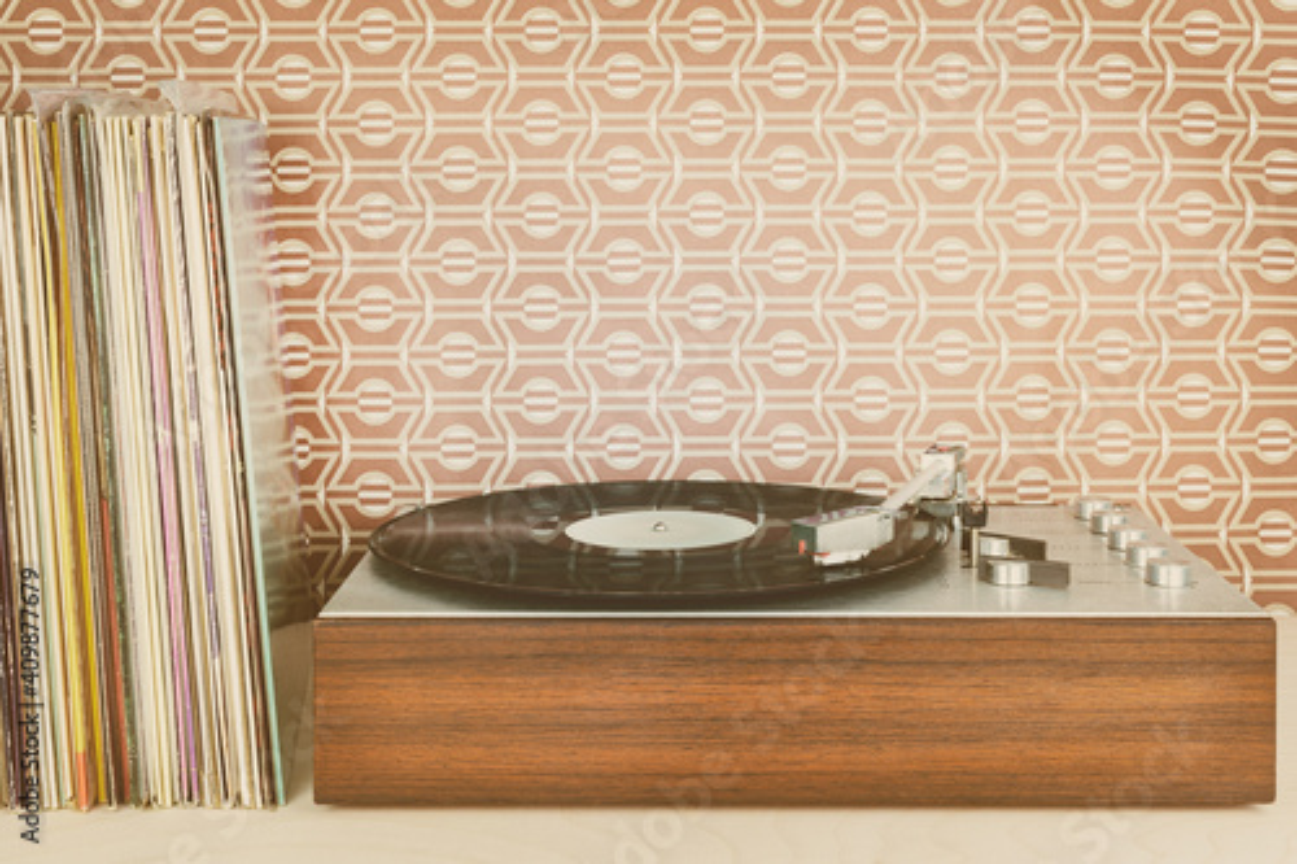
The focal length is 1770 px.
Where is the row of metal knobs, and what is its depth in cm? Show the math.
Pixel: (1132, 543)
Endpoints: (1077, 499), (1186, 587)
Size in pixels = √((1186 − 1077)² + (587 − 499)²) = 140 px
Physical size ≈ 7.0 cm
Distance from the camera = focal length × physical size ÷ size in pixels = 1770 × 7.0 ÷ 140 = 88.5 cm
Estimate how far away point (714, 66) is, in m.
1.106
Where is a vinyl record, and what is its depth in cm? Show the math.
Pixel: (639, 538)
Endpoints: (369, 543), (945, 538)
Size in pixels = √((945 − 369)² + (543 − 538)²) = 576 px
Physical size ≈ 30.1 cm
Distance from the camera = focal length × physical size ÷ size in pixels = 1770 × 30.1 ÷ 576 = 92.5 cm
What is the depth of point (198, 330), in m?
0.842
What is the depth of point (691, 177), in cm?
111.3
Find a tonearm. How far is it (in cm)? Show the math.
Pixel: (883, 517)
Endpoints: (802, 553), (963, 473)
Size in pixels = √((963 − 802)² + (553 − 473)²) = 180 px
Physical size ≈ 8.9 cm
Distance from the camera = focal length × physical size ÷ size in pixels = 1770 × 8.9 ÷ 180 = 87.5 cm
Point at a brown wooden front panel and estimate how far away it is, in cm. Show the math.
Pixel: (797, 712)
Endpoints: (322, 712), (1272, 712)
Size in pixels = 1272 − 322 = 950 px
Physical size ≈ 43.1 cm
Distance from the camera = focal length × physical size ÷ size in pixels = 1770 × 43.1 ÷ 950 = 80.3 cm
